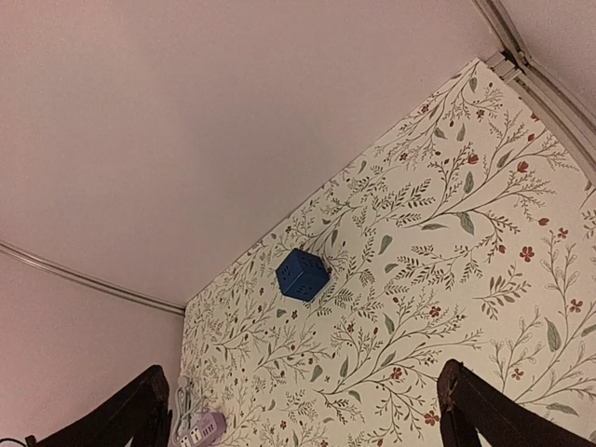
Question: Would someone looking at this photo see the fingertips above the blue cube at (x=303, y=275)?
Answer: No.

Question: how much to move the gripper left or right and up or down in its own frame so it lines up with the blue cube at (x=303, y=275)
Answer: In the gripper frame, pointing the fingers straight at the blue cube at (x=303, y=275) calls for a shift of 6 mm to the right and 193 mm down.

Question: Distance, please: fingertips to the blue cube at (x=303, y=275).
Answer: Distance from the claw tips to the blue cube at (x=303, y=275) is estimated at 397 mm.

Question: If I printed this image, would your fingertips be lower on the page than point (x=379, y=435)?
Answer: No.

